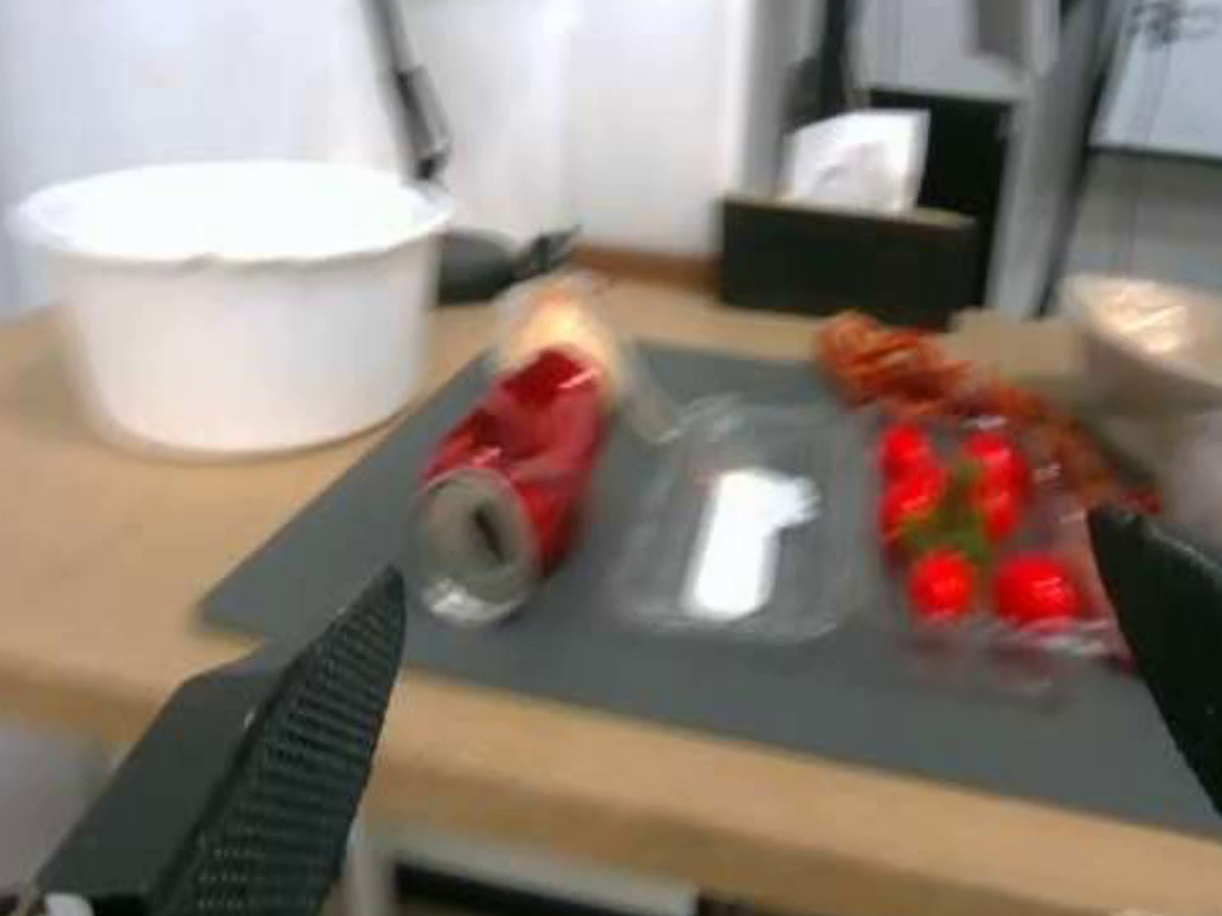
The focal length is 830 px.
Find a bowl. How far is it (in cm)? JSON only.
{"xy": [245, 301], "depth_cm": 42.6}
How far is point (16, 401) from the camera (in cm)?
51.7
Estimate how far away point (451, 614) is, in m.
0.354
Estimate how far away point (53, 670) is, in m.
0.316
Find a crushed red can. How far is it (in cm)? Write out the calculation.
Location: (505, 476)
Edges: (463, 623), (545, 349)
Span in pixels = √((545 - 463)² + (623 - 349)²) = 286 px
Physical span ≈ 12.7 cm
Distance from the camera = focal length × physical span / span in pixels = 830 × 12.7 / 286 = 36.9 cm
